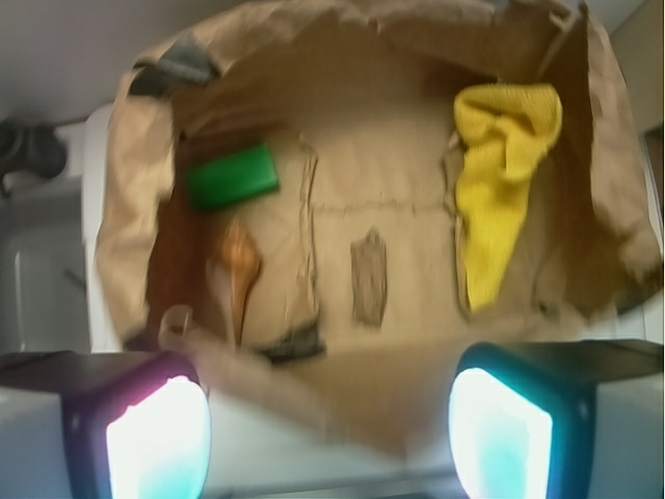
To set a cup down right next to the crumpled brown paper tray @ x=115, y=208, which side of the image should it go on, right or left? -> left
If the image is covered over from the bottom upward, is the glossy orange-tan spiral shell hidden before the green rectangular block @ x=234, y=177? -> yes
